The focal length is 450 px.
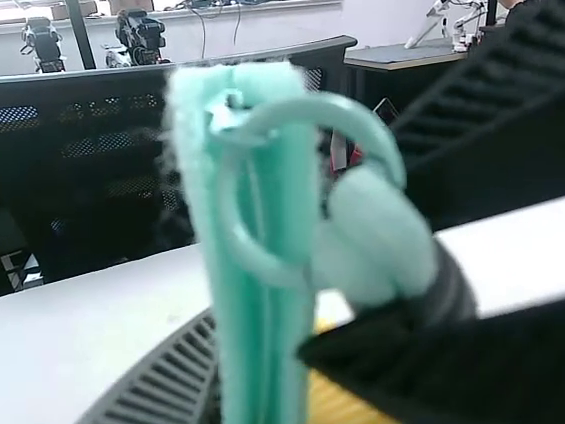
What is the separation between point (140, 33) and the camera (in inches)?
42.96

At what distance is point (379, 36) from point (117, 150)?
2030mm

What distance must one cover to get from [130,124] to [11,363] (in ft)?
0.858

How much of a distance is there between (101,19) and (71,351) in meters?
1.656

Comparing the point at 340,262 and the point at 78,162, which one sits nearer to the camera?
the point at 340,262

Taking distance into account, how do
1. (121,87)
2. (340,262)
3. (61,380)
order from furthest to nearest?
1. (121,87)
2. (61,380)
3. (340,262)

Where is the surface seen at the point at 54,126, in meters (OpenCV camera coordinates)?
(-0.235, -0.088, 0.469)

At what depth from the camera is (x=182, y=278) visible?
0.464m

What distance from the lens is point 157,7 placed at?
1.859 metres

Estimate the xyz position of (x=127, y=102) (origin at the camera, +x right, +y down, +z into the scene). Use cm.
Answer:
(-16.1, -11.4, 47.3)

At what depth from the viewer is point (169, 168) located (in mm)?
562

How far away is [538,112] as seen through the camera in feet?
0.201

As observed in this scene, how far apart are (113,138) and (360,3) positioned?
1983 millimetres

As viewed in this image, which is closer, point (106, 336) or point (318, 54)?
point (106, 336)

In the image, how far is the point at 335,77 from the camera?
0.597m

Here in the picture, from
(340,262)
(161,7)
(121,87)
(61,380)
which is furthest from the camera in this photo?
(161,7)

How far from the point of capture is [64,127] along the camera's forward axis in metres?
0.473

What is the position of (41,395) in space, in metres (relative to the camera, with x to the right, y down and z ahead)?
(-0.175, 0.134, 0.327)

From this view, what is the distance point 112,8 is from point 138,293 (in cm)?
159.5

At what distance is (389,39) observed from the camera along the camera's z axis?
2292 millimetres

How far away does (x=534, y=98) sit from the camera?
0.061 metres

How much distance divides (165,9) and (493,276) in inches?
71.84

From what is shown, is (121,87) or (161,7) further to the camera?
(161,7)
